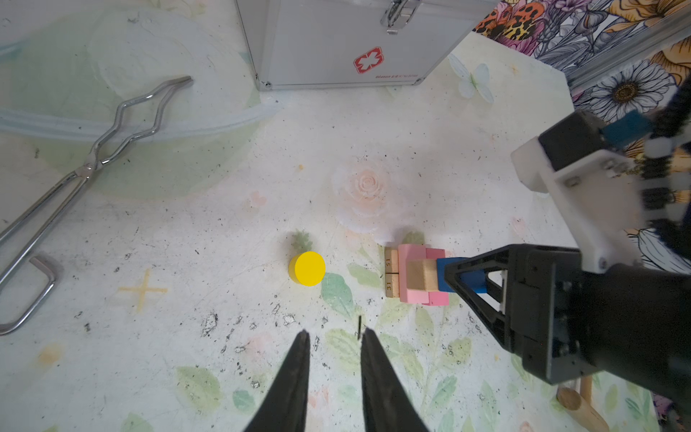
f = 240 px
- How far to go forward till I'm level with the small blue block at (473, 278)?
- 109 mm
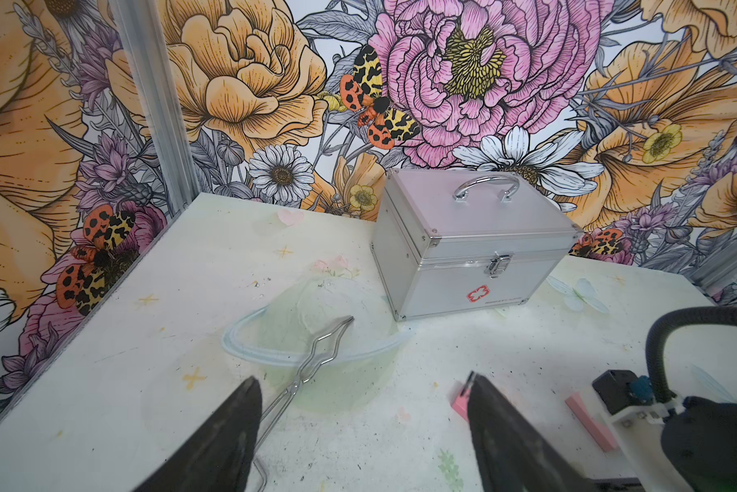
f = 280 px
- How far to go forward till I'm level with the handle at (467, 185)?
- 310 mm
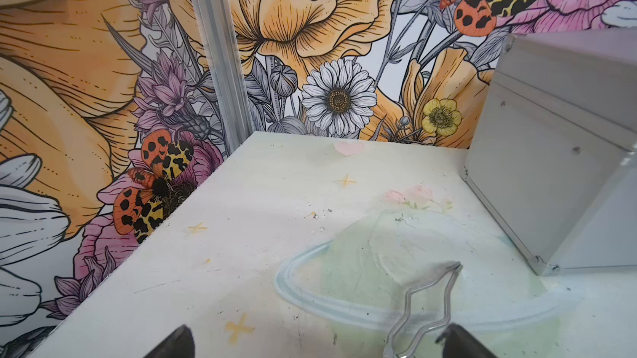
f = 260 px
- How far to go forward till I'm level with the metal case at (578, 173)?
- 116 mm
